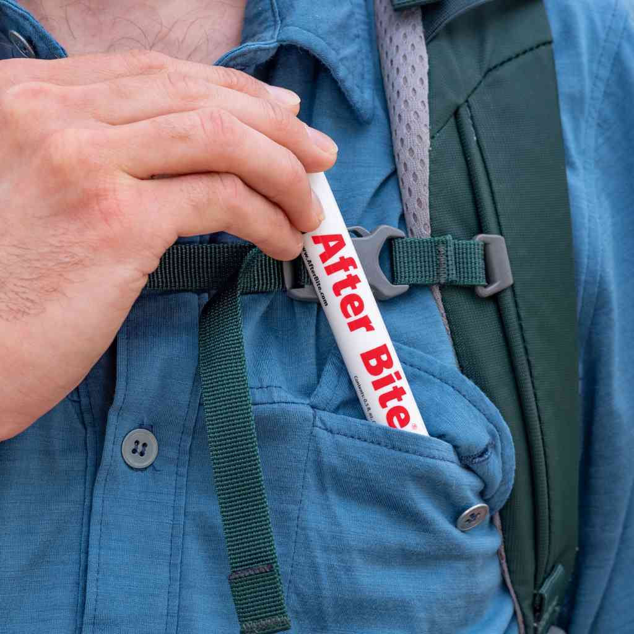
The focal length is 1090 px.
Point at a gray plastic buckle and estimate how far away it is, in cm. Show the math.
Location: (367, 260)
Opposite edges: (287, 289), (403, 237)
Size in the image = √((403 - 287)² + (289 - 237)²) = 127 px
Physical size ≈ 4.9 cm
Distance = focal length × physical size / size in the image = 1090 × 4.9 / 127 = 42.1 cm
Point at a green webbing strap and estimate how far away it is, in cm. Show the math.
Location: (271, 279)
Opposite edges: (150, 276), (482, 261)
Size in the image = √((482 - 150)² + (276 - 261)²) = 332 px
Physical size ≈ 12.7 cm
Distance = focal length × physical size / size in the image = 1090 × 12.7 / 332 = 41.7 cm
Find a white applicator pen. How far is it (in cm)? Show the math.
Location: (357, 319)
Opposite edges: (309, 175), (399, 428)
Size in the image = √((399 - 309)² + (428 - 175)²) = 269 px
Physical size ≈ 10.0 cm
Distance = focal length × physical size / size in the image = 1090 × 10.0 / 269 = 40.5 cm
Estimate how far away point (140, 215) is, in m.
0.37
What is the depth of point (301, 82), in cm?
44.2
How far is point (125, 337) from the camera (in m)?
0.41
